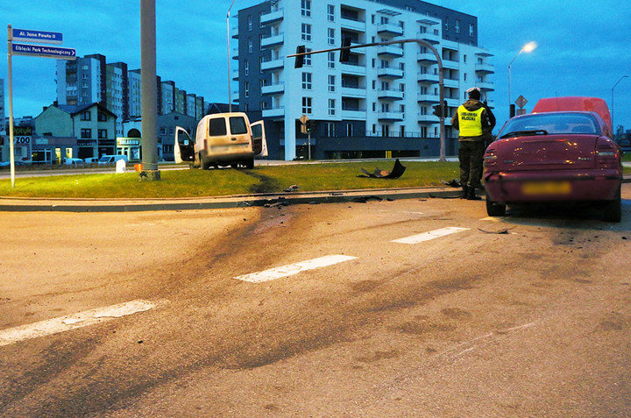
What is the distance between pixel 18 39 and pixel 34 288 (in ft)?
39.7

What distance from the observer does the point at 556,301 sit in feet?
15.2

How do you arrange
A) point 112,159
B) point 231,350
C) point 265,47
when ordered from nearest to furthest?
1. point 231,350
2. point 112,159
3. point 265,47

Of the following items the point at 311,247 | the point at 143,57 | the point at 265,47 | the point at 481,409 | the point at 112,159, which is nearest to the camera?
the point at 481,409

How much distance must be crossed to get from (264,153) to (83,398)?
19.0 metres

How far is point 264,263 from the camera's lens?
6242mm

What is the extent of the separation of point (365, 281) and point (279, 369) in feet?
7.00

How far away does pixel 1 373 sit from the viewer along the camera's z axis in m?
3.25

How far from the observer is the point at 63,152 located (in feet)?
259

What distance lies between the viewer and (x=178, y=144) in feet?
76.7

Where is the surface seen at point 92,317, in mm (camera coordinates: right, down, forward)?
(-1610, 784, 4309)

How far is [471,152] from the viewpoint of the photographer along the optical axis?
11.8 m

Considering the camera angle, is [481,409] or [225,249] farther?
[225,249]

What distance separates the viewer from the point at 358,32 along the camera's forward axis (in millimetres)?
70125

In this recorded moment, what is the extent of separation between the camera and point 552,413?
9.15 feet

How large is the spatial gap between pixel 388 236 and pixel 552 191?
2.52 metres

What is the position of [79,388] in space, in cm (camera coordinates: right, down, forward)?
(-121, 92, 305)

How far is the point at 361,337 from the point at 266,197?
9230mm

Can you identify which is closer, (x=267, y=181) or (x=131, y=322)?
(x=131, y=322)

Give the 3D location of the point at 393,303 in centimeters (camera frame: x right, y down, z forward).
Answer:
(61, 73, 461)

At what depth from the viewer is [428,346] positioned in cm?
365

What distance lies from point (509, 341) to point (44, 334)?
300cm
